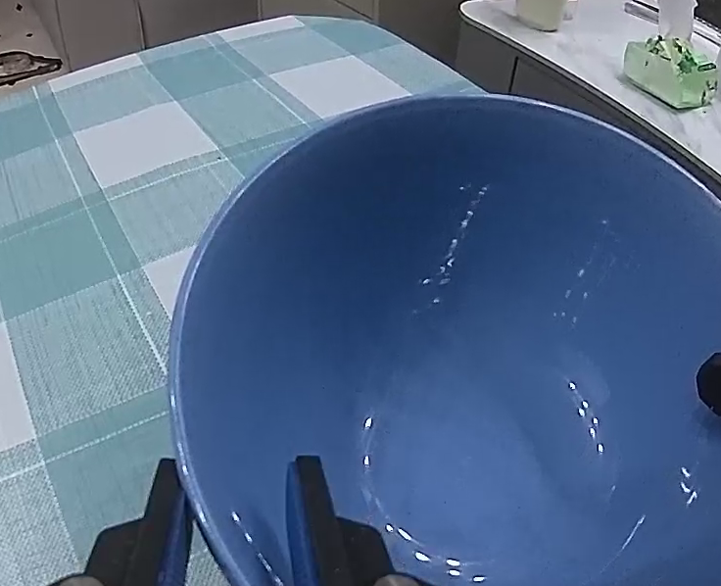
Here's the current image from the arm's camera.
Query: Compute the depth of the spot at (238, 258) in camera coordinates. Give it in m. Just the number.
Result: 0.147
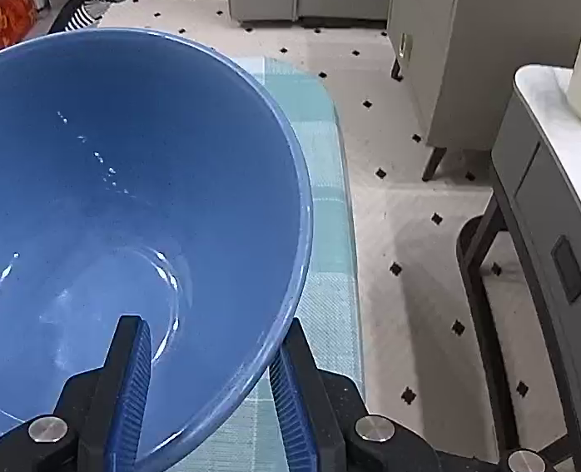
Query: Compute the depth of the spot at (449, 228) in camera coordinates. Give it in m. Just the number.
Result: 0.937
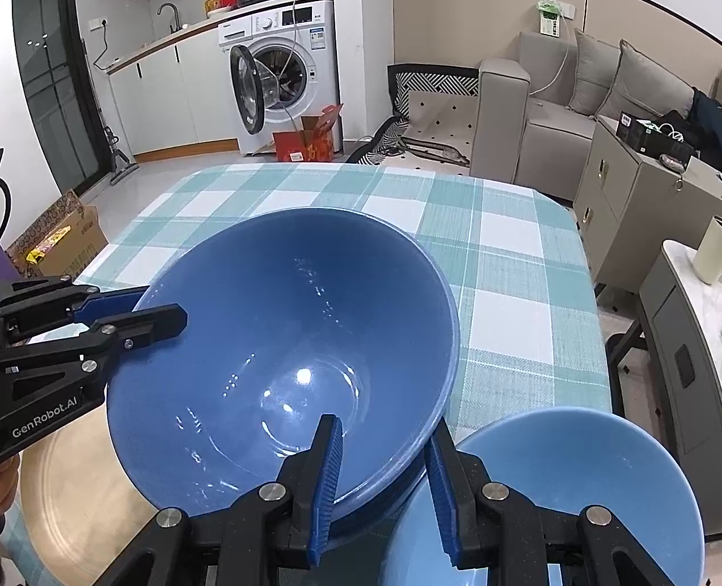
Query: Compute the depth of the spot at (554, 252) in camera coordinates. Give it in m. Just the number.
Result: 0.364
